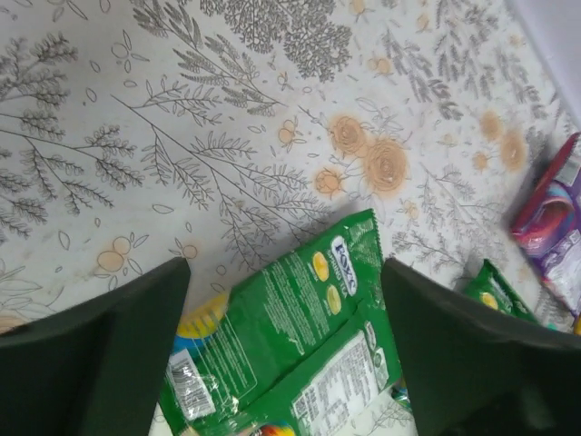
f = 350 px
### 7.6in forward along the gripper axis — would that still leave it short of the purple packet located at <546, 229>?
Nope.

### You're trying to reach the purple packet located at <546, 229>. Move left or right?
Right.

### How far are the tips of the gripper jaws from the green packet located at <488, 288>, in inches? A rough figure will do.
9in.

